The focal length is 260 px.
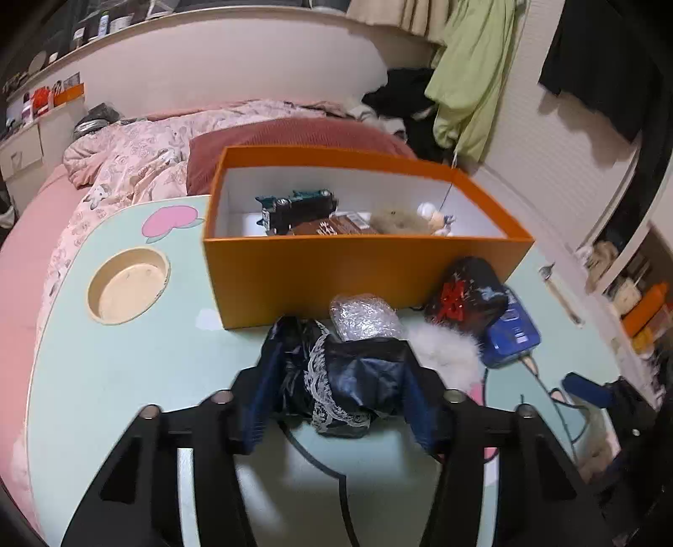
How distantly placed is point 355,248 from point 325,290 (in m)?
0.031

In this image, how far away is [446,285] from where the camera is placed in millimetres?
152

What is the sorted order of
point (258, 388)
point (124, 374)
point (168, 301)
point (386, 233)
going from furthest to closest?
point (386, 233)
point (168, 301)
point (124, 374)
point (258, 388)

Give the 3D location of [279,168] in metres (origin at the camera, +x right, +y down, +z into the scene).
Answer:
(-0.048, -0.096, 0.203)

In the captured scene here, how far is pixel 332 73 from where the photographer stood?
3.259 feet

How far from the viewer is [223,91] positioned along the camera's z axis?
91.4 cm

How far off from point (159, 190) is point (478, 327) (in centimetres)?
49.7

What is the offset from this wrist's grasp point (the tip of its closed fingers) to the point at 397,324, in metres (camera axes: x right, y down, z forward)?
(0.034, -0.011, 0.009)

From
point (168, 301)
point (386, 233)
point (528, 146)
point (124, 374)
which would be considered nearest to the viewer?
point (124, 374)

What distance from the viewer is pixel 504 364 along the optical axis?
16.3 cm

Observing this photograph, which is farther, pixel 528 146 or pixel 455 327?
pixel 528 146

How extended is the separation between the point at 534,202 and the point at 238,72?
4.544 ft

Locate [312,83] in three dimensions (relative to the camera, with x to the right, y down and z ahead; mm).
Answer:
(-116, -987, 1015)

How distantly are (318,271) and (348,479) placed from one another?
10.7 centimetres

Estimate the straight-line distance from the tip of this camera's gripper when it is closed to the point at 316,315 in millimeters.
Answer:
31

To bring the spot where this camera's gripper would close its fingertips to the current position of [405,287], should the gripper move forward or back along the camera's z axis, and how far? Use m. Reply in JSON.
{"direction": "forward", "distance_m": 0.027}

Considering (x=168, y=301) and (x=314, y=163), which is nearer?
(x=168, y=301)

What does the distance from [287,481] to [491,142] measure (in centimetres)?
120.9

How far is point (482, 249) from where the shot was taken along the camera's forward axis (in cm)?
15.0

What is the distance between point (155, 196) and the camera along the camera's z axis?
1.188 feet

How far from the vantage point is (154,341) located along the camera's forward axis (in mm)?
129

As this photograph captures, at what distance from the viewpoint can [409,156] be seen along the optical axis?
346mm

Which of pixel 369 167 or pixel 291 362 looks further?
pixel 369 167

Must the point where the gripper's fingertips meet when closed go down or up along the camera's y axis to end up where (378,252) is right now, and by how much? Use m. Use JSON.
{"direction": "up", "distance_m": 0.049}

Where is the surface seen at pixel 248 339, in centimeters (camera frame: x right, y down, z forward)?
(-5.2, 3.5, 14.6)

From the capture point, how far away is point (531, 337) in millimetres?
159

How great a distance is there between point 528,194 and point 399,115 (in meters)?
0.702
